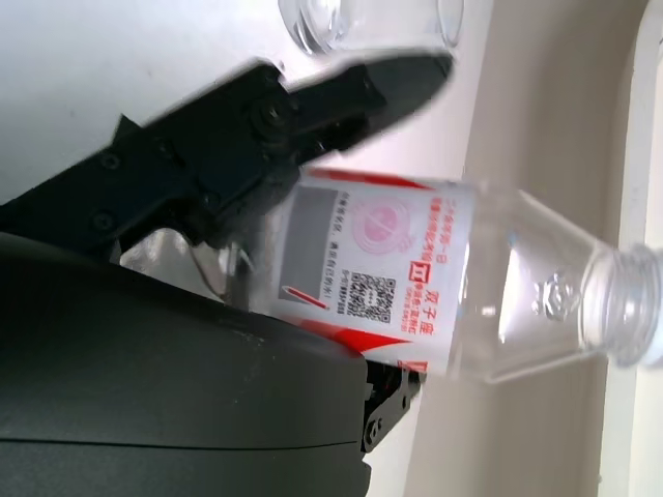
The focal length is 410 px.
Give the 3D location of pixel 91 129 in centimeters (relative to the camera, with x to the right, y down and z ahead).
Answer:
(-8.0, -3.9, 13.0)

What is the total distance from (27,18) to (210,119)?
8.3 centimetres

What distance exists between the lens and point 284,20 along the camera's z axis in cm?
21.2

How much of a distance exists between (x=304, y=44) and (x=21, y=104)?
156 millimetres

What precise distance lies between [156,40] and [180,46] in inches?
0.45

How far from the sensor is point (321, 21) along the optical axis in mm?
233

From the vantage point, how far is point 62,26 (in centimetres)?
12.0

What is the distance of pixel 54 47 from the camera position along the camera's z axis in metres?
0.118

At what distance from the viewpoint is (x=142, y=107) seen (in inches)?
5.73

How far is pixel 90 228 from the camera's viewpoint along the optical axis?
0.066 metres

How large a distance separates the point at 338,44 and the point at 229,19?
9.1 cm

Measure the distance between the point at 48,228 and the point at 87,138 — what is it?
81 millimetres

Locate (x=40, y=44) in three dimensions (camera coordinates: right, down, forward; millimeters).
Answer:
(-86, -59, 116)

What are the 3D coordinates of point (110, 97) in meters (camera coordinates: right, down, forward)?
(-0.076, -0.051, 0.134)

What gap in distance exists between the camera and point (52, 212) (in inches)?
2.53

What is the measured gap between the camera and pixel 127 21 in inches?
5.40

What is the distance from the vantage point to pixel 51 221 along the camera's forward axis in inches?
2.52
